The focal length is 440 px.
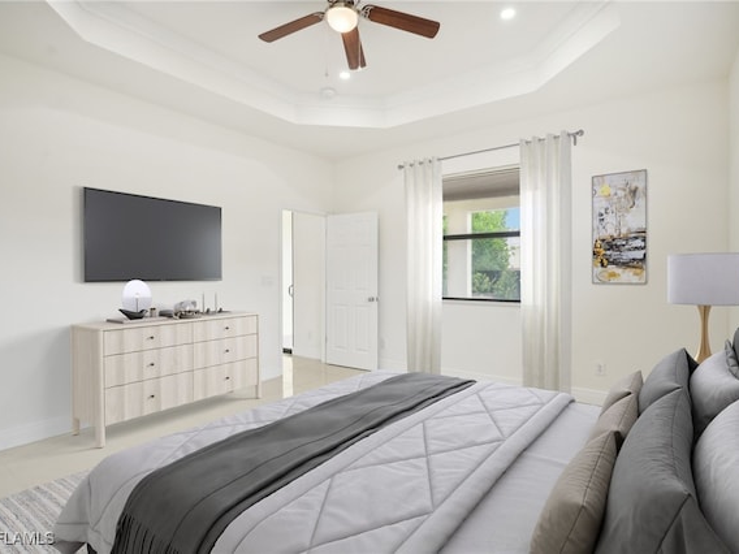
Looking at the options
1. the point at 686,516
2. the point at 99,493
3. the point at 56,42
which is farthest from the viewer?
the point at 56,42

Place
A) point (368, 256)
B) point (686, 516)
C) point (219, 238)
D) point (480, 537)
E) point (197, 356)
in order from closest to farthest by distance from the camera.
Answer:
point (686, 516)
point (480, 537)
point (197, 356)
point (219, 238)
point (368, 256)

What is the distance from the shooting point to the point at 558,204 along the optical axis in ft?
12.7

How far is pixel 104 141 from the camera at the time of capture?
3.62 metres

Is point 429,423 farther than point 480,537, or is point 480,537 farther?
point 429,423

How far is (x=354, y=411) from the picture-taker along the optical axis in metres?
1.85

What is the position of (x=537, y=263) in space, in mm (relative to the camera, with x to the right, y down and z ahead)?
(1559, -126, 3985)

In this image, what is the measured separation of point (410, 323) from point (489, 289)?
95 cm

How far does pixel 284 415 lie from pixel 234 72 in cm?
310

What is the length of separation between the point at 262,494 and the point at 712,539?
39.4 inches

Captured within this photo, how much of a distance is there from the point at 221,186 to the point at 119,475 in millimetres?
3507

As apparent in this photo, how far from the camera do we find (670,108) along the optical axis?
3.47m

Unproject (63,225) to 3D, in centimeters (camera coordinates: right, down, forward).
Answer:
(-233, -39, 338)

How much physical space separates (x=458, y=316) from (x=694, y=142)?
2.63m

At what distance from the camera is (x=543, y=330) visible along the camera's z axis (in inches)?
156

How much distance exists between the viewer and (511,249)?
15.1 feet

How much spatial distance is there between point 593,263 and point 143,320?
12.6 ft

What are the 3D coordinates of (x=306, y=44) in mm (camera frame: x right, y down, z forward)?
(-483, -1791, 3378)

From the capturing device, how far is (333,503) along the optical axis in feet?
3.76

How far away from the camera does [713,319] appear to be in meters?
3.38

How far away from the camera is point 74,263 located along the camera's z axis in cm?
346

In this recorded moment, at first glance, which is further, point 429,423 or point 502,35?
point 502,35

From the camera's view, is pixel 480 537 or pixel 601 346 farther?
pixel 601 346
